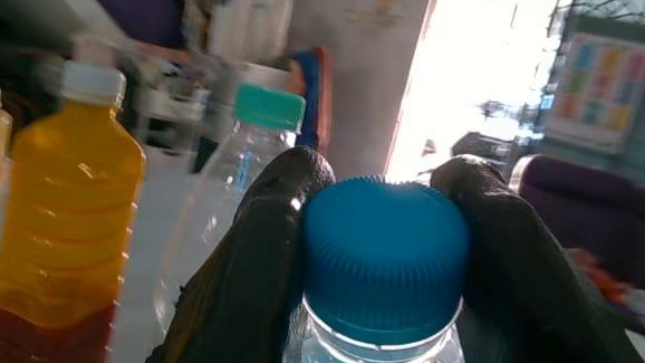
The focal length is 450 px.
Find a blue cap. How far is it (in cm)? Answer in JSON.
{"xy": [385, 244], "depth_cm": 7.0}
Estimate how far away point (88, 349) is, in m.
0.26
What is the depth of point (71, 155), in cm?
22.2
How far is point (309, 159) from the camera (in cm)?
8.9
